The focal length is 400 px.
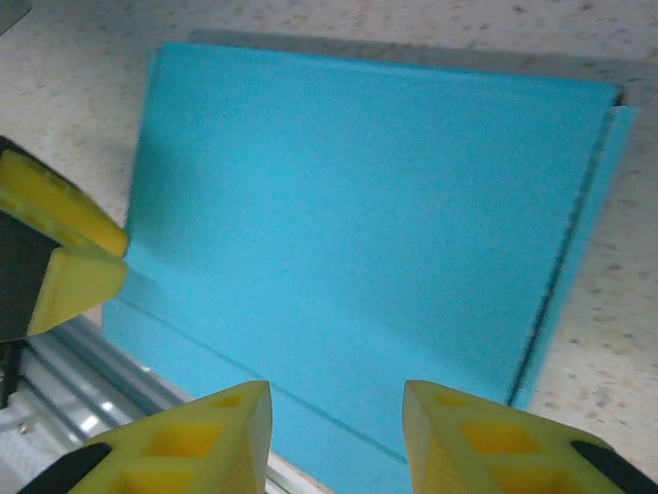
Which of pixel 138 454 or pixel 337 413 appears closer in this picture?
pixel 138 454

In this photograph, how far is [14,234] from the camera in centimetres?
12.8

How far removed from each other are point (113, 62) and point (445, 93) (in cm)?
22.4

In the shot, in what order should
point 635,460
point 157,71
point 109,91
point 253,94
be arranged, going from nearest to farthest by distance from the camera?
point 635,460 → point 253,94 → point 157,71 → point 109,91

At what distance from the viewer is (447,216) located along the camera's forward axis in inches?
5.31

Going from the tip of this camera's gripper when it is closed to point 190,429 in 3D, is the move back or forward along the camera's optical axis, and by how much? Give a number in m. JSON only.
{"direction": "back", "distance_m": 0.022}

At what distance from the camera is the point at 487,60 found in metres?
0.149

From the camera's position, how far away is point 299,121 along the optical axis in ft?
0.528

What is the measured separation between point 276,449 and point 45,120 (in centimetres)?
29.0

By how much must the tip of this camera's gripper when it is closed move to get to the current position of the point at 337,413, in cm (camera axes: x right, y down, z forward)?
(0.1, 2.7, 6.1)

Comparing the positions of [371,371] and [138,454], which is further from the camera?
[371,371]

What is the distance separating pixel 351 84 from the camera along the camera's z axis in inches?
5.94

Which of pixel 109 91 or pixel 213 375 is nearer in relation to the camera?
pixel 213 375

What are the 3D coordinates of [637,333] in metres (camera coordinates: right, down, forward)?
(0.102, 0.027, 0.132)

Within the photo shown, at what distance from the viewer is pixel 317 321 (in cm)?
15.7

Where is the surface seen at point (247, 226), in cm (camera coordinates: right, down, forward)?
(-3.6, -1.0, 17.2)

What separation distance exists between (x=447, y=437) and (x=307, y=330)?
0.324 feet

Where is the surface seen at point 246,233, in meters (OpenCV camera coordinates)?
(-0.036, -0.008, 0.173)

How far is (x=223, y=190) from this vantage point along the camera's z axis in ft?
0.585

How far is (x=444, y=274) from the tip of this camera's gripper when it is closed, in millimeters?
62

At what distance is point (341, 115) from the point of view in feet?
0.501

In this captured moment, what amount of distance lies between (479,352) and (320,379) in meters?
0.061

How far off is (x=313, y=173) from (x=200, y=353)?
97 mm

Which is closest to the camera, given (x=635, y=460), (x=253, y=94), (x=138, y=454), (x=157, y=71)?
(x=138, y=454)

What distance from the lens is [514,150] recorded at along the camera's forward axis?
125 millimetres

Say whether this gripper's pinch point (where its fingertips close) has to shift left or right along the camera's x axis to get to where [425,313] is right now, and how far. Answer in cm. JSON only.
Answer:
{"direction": "right", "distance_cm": 3.1}

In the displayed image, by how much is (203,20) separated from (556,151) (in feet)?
0.631
